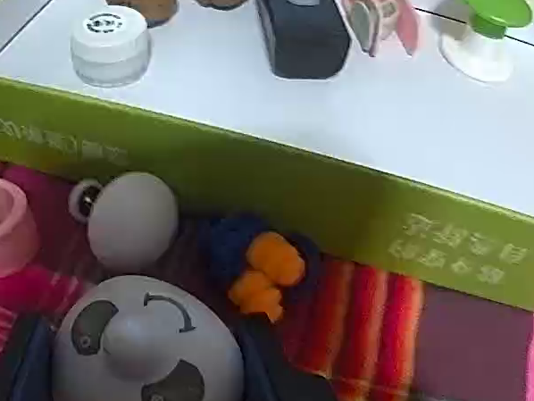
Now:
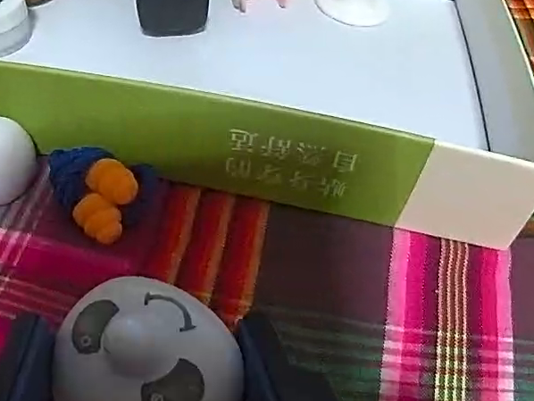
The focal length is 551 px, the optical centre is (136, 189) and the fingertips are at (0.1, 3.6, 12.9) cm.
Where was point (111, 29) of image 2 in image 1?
[232, 62]
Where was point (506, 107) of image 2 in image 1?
out of view
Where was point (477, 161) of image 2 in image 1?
out of view
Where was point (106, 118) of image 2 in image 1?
[258, 180]
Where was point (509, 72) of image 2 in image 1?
out of view
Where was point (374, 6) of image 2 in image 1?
[499, 61]
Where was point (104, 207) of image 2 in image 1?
[266, 287]
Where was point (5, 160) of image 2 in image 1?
[149, 223]
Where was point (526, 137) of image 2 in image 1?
out of view
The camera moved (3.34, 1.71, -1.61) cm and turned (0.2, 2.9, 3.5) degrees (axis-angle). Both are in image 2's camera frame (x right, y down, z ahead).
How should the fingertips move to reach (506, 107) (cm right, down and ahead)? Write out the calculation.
Match in image 1: out of view, so can't triangulate
Depth by eye ≈ 14.7 cm
Right of the camera ≈ 11.9 cm
Down from the camera ≈ -2.6 cm
Offset = (right, down, depth) − fingertips = (11.9, -2.6, 14.7) − (0.1, 3.6, 12.9) = (11.8, -6.2, 1.8) cm
Between the fingers? no
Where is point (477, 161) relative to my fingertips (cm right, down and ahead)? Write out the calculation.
Match in image 1: out of view, so can't triangulate
Depth by eye ≈ 11.4 cm
Right of the camera ≈ 8.2 cm
Down from the camera ≈ -0.7 cm
Offset = (right, down, depth) − fingertips = (8.2, -0.7, 11.4) − (0.1, 3.6, 12.9) = (8.1, -4.3, -1.5) cm
Between the fingers? no
